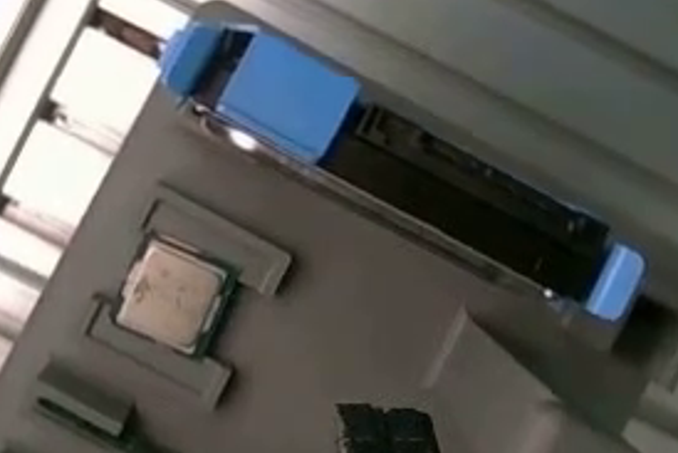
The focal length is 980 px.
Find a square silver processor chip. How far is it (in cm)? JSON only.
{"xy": [174, 288], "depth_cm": 35.0}
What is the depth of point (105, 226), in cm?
36.2
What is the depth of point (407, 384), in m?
0.364
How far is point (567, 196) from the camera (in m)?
0.372
